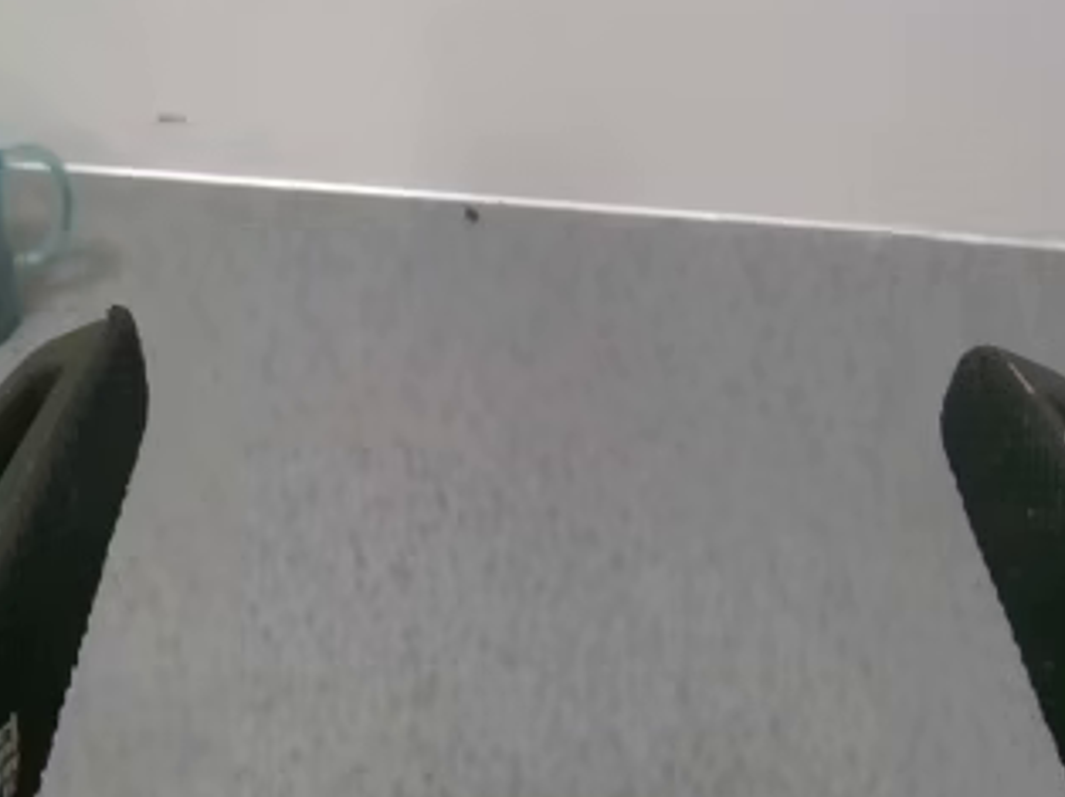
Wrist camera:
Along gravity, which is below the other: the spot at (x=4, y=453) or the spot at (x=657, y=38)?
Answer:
The one that's lower is the spot at (x=657, y=38).
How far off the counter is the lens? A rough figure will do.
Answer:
The camera is 37 centimetres above the counter.
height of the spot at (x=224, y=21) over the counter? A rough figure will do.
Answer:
The spot at (x=224, y=21) is 10 centimetres above the counter.
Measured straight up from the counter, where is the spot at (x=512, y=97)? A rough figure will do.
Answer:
Relative to the counter, the height of the spot at (x=512, y=97) is 7 centimetres.
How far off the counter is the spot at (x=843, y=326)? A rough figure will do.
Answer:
The spot at (x=843, y=326) is 0 centimetres above the counter.
